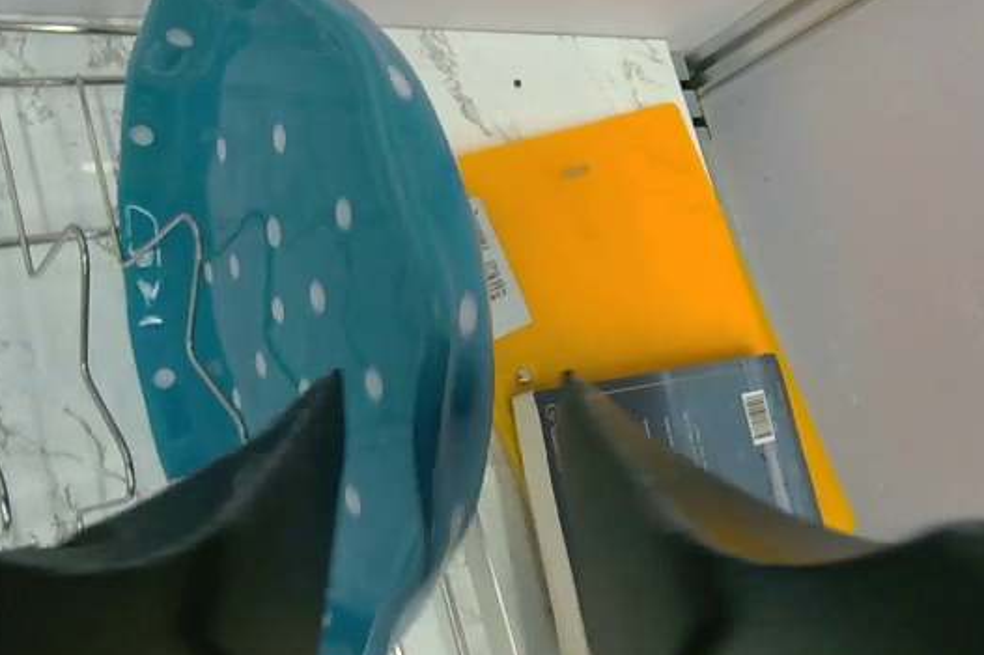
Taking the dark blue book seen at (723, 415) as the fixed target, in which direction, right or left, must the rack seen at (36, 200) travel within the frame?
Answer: Right
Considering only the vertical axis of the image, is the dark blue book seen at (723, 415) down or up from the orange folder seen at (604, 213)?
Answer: Down
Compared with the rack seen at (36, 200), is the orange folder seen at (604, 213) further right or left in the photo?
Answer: Right
